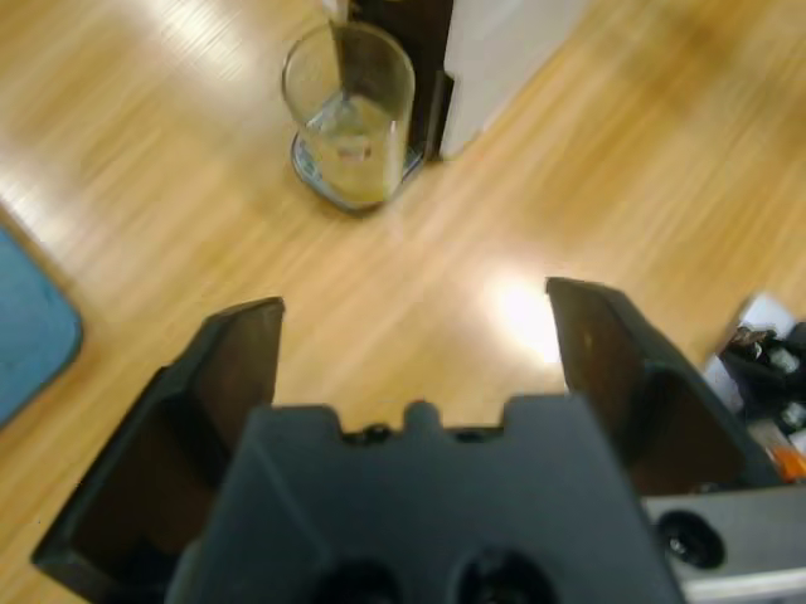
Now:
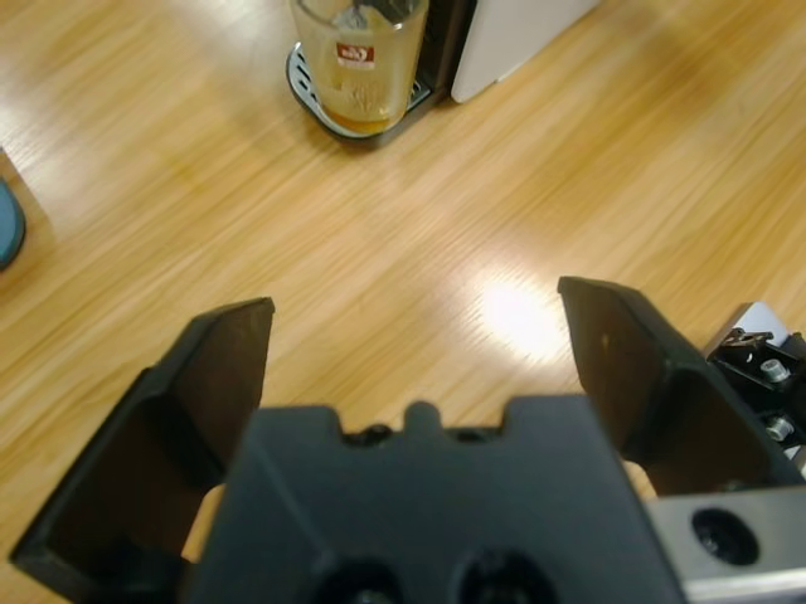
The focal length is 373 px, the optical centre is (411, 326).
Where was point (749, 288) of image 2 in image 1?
[751, 281]
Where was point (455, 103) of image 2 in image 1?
[445, 160]
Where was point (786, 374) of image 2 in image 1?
[796, 365]
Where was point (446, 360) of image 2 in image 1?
[470, 394]
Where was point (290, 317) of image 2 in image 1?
[324, 375]
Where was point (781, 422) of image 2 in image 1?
[795, 406]
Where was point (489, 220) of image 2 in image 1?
[491, 259]
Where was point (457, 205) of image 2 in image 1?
[460, 250]
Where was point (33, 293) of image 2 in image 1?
[99, 387]
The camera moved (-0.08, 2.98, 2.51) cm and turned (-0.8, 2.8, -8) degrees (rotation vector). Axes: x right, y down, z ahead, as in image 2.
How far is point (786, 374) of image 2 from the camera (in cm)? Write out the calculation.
Match in image 1: (796, 365)
Lens distortion: too large to triangulate
Estimated depth ≈ 26.2 cm
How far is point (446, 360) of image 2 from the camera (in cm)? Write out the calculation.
Match in image 1: (470, 394)
Lens distortion: small
Corrected for the turn = (470, 394) rotated by (0.8, -2.8, 8) degrees = (442, 394)
Parallax in y = 394 − 360 = 34 px
Pixels from centre = 394 − 326 = 68 px
Depth = (focal length × move down − pixels from centre × move ahead) ÷ parallax = (373 × 2.98 − 68 × 2.51) ÷ 34 = (1111.54 − 170.68) ÷ 34 = 940.86 ÷ 34 = 27.7 cm
